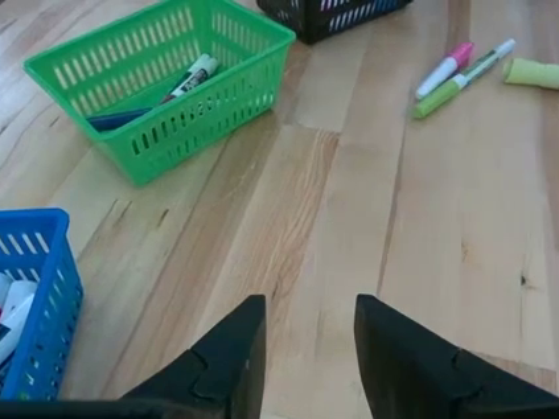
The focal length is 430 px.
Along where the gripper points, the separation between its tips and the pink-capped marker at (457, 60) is 27.3 centimeters.
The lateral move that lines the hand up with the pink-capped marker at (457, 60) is 13.6 centimeters right.
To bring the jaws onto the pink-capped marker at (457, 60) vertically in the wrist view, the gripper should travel 7.6 centimeters up.
